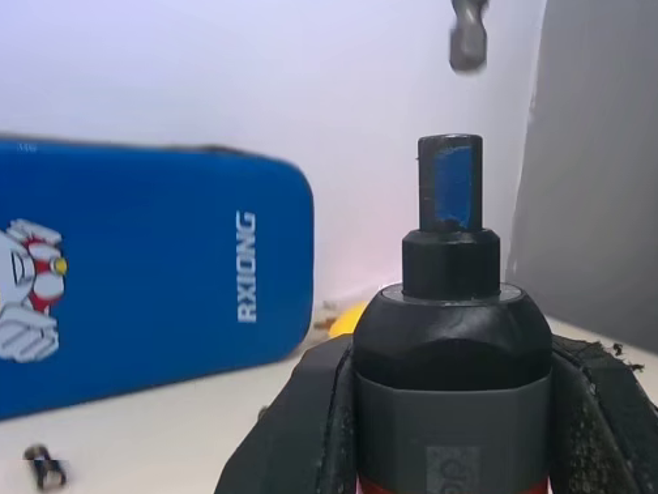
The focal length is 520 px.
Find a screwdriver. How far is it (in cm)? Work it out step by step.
Pixel: (452, 418)
Opposite edges: (355, 374), (551, 374)
Apparent size = 551 - 355 = 196 px
Physical size: about 3.0 cm
Depth = focal length * physical size / apparent size = 520 * 3.0 / 196 = 8.0 cm
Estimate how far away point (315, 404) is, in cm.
7.0
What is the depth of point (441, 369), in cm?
7.3
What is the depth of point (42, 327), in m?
0.364
